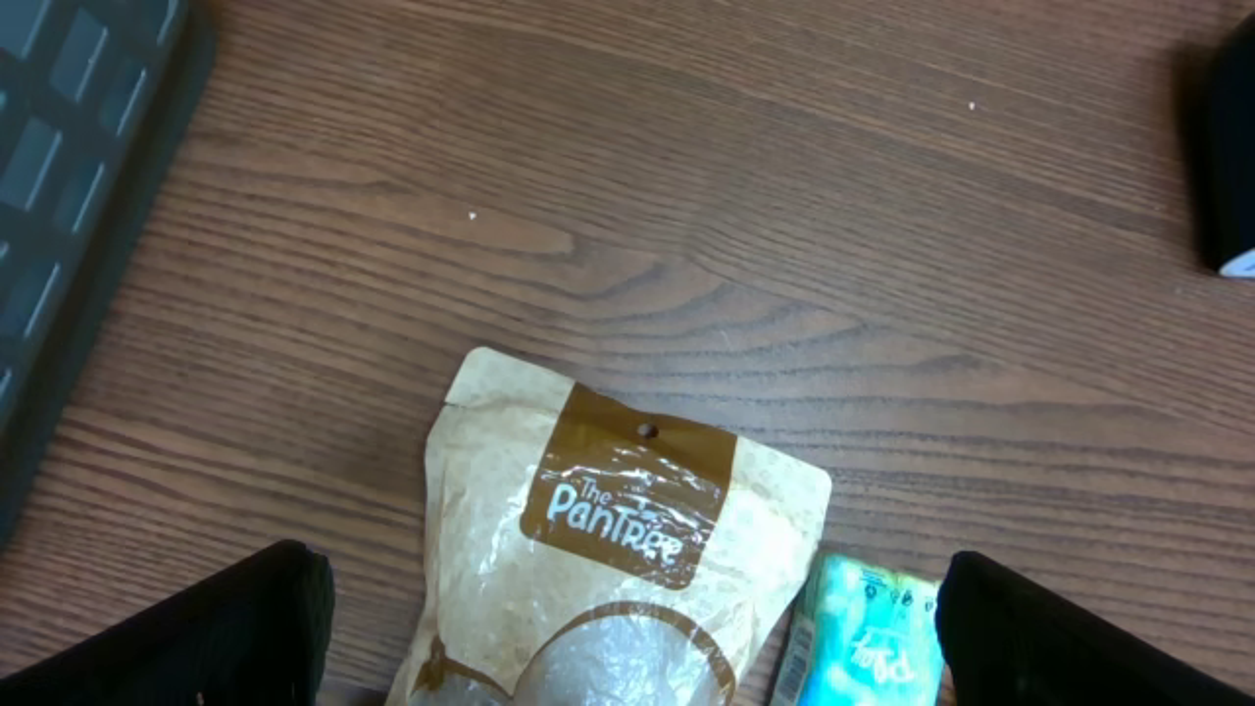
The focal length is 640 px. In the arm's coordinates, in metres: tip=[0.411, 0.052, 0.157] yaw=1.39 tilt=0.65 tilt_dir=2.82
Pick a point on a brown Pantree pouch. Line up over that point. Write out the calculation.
Brown Pantree pouch: at (624, 526)
Going straight down, the gripper lands at: (587, 517)
Offset right in the image ~ 0.013 m
Offset up in the image ~ -0.003 m
Image right, in the arm's axes = (cos(yaw), sin(yaw)) = (cos(1.39), sin(1.39)) = (0.180, 0.984)
Image up, in the arm's axes = (-sin(yaw), cos(yaw)) = (-0.984, 0.180)
Move = offset right * image right + offset up * image up = 0.013 * (0.180, 0.984) + (-0.003) * (-0.984, 0.180) = (0.005, 0.012) m
Goal = tip + move = (0.411, 0.052) + (0.005, 0.012) = (0.416, 0.064) m
Length of the move = sqrt(0.005**2 + 0.012**2) = 0.013 m
Already lined up (within 0.02 m)? 0.013 < 0.02, so yes
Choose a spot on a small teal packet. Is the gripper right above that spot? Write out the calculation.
Small teal packet: at (865, 659)
Going straight down, the gripper lands at: (587, 517)
Offset right in the image ~ 0.102 m
Offset up in the image ~ -0.051 m
Image right, in the arm's axes = (cos(yaw), sin(yaw)) = (cos(1.39), sin(1.39)) = (0.180, 0.984)
Image up, in the arm's axes = (-sin(yaw), cos(yaw)) = (-0.984, 0.180)
Move = offset right * image right + offset up * image up = 0.102 * (0.180, 0.984) + (-0.051) * (-0.984, 0.180) = (0.069, 0.091) m
Goal = tip + move = (0.411, 0.052) + (0.069, 0.091) = (0.480, 0.143) m
Length of the move = sqrt(0.069**2 + 0.091**2) = 0.114 m
Lined up (within 0.02 m)? 0.114 >= 0.02, so no
